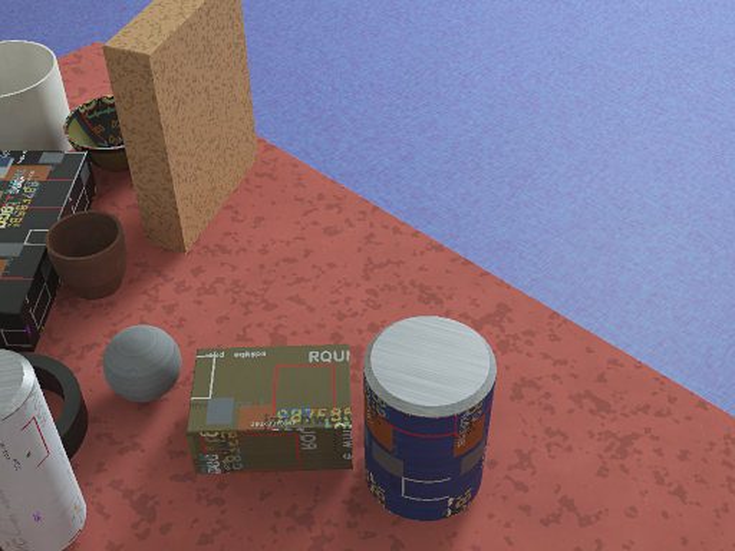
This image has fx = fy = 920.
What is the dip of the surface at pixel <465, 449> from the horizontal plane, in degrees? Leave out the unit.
90

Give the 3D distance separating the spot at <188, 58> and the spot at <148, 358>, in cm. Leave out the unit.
22

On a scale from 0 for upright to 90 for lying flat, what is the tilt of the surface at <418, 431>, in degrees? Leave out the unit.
0

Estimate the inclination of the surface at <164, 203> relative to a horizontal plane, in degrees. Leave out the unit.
90

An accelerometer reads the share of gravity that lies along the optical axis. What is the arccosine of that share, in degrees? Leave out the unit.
47

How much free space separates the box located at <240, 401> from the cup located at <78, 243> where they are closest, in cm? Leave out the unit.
12

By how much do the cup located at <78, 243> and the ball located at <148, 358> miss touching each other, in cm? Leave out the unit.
7

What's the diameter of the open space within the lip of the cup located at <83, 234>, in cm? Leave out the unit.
5

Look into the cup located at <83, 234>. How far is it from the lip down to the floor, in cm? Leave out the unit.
5

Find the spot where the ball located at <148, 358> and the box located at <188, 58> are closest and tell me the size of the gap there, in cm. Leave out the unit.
11

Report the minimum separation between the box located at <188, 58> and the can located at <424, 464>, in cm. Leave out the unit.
24

